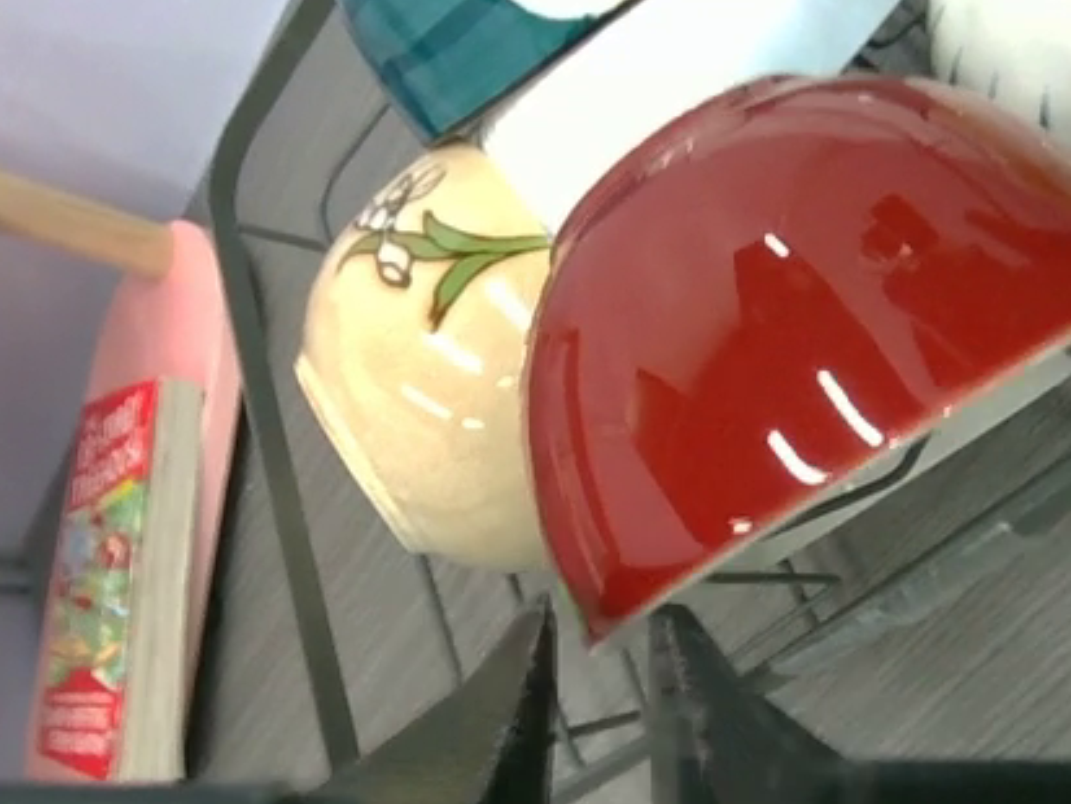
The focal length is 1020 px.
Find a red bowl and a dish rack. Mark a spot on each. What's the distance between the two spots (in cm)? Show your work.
Red bowl: pixel (818, 263), depth ≈ 13.0 cm
Dish rack: pixel (880, 574), depth ≈ 27.4 cm
Difference across the image ≈ 6.7 cm
Depth difference = 27.4 − 13.0 = 14.4 cm
Straight-line distance = √(difference across the image² + depth difference²) = √(6.7² + 14.4²) = 15.9 cm
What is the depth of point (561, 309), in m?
0.16
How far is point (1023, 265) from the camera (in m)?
0.12
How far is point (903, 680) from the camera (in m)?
0.27
